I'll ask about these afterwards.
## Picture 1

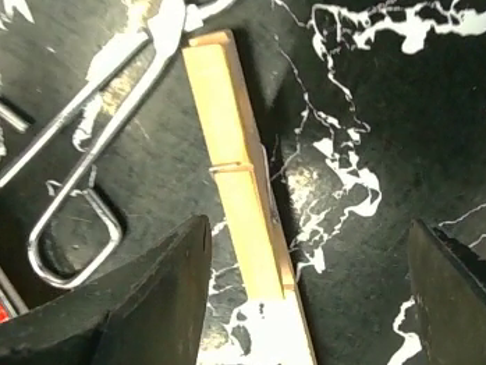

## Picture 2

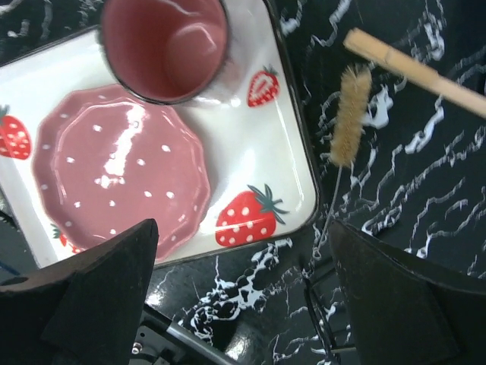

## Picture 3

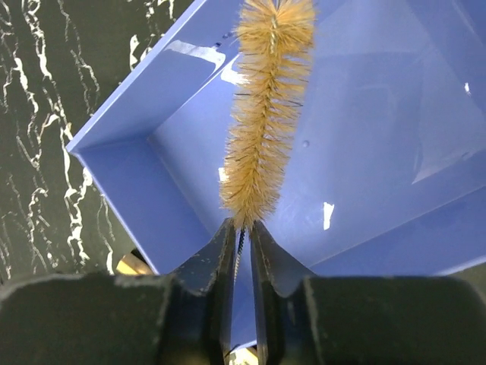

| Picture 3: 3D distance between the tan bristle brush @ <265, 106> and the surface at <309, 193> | 4.5 inches |
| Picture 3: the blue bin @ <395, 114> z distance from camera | 7.1 inches |
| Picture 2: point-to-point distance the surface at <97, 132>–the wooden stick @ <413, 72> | 12.9 inches |
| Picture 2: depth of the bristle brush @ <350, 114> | 12.0 inches |
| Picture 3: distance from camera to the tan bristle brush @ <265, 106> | 4.4 inches |
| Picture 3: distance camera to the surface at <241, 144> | 4.6 inches |
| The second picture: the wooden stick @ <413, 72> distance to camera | 11.0 inches |
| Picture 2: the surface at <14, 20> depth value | 12.3 inches |
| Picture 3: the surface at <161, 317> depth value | 1.4 inches |
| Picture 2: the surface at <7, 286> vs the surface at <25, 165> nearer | the surface at <7, 286> |
